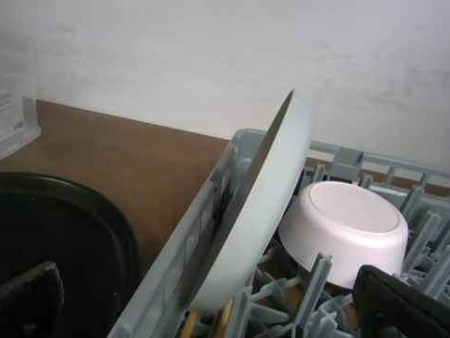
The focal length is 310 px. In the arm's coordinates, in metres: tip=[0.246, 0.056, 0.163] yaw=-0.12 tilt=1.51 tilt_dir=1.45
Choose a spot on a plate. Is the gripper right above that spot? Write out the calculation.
Plate: pixel (267, 207)
Where the gripper would land: below the picture
Offset right in the picture ~ 0.033 m
Offset up in the picture ~ 0.059 m
Picture right, in the arm's axes = (cos(yaw), sin(yaw)) = (cos(-0.12), sin(-0.12)) = (0.993, -0.120)
Picture up, in the arm's axes = (-sin(yaw), cos(yaw)) = (0.120, 0.993)
Move = offset right * picture right + offset up * picture up = 0.033 * (0.993, -0.120) + 0.059 * (0.120, 0.993) = (0.040, 0.055) m
New position = tip + move = (0.246, 0.056) + (0.040, 0.055) = (0.286, 0.111) m
Length of the move = sqrt(0.040**2 + 0.055**2) = 0.068 m
Lined up (within 0.02 m)? 0.068 >= 0.02, so no
